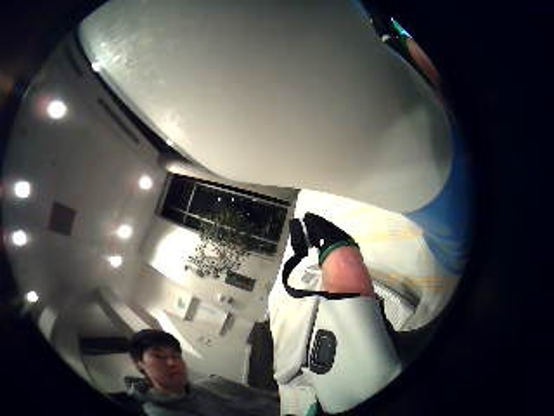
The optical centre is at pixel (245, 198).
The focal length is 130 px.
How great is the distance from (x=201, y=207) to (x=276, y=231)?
7.018 ft

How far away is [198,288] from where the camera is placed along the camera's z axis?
8.848 ft

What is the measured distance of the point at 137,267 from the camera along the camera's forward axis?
3.030m

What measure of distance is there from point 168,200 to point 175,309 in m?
3.195

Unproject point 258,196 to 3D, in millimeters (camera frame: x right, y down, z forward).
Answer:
(351, -59, 3614)

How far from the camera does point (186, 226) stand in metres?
3.424

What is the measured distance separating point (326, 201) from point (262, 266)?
2827 millimetres

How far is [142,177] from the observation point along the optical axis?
2.851 m

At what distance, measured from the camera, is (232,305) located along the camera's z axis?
2501 mm

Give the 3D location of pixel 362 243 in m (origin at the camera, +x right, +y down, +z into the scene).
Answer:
(0.222, 0.085, 0.195)

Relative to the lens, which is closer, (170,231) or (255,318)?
(255,318)

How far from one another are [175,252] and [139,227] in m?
1.291

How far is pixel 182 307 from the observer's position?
2.607 m

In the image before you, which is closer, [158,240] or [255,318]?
[255,318]

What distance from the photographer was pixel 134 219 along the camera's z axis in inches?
112.36

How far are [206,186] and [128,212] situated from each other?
7.427 ft

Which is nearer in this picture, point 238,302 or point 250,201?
point 238,302

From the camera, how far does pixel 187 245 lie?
10.285 feet

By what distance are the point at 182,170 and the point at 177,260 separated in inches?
89.40

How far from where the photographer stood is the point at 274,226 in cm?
331.3

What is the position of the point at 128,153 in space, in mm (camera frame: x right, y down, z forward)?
(-2626, -1024, 2287)
